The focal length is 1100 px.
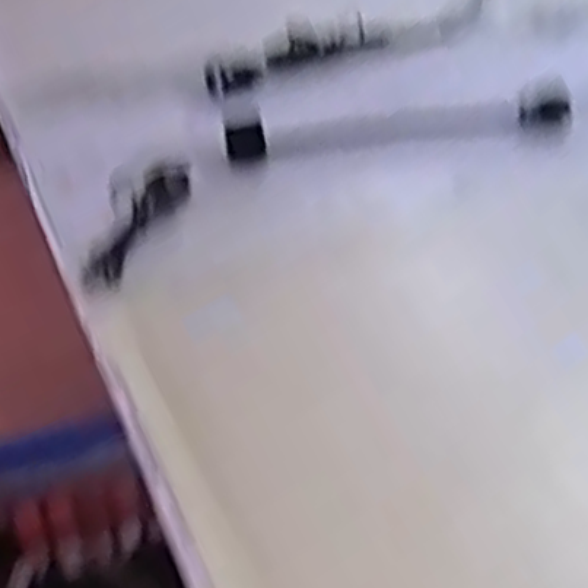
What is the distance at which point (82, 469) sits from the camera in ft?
3.183

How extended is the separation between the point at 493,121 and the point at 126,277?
0.290 m

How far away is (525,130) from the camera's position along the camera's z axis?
0.753 meters

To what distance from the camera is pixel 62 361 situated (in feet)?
7.091

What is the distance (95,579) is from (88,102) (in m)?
0.443

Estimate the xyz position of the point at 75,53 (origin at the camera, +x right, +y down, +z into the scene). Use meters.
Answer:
(-0.237, -0.261, 1.213)

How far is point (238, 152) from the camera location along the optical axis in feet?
2.366

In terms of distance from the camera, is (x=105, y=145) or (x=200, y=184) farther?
(x=105, y=145)

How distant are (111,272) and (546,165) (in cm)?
29.1

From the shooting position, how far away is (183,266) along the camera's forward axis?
62.8 cm

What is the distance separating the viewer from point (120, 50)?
4.010 feet

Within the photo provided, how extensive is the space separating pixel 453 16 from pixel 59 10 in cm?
47.8

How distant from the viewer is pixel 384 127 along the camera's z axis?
0.740 metres

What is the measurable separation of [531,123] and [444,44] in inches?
6.43

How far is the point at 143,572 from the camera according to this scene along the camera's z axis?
1004 mm

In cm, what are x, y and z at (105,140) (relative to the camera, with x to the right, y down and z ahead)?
(-13.1, -10.7, 77.6)

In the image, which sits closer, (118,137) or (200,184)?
(200,184)

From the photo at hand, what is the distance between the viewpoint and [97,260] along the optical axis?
2.017ft

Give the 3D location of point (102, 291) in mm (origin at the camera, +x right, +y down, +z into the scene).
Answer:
(-106, -1, 617)

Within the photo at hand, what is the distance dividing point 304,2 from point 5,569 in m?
0.696
